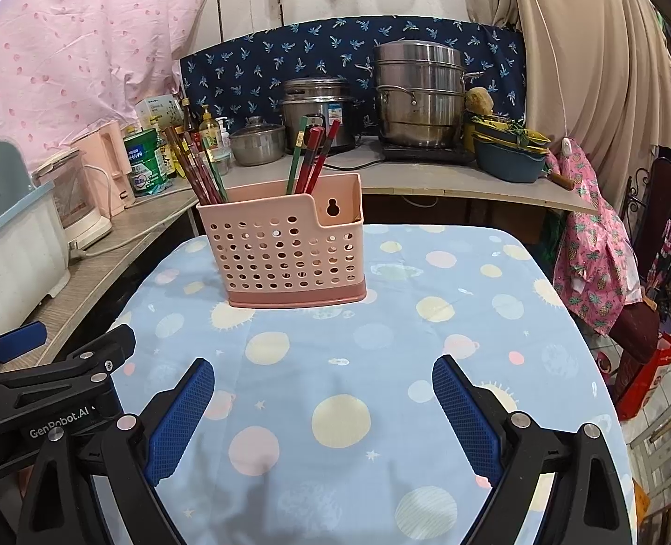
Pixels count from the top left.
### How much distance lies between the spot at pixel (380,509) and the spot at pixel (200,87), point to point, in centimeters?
143.6 cm.

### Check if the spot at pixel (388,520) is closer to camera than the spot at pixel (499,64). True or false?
True.

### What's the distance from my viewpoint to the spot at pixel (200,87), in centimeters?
98.2 cm.

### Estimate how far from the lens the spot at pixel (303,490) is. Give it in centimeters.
18.0 cm.

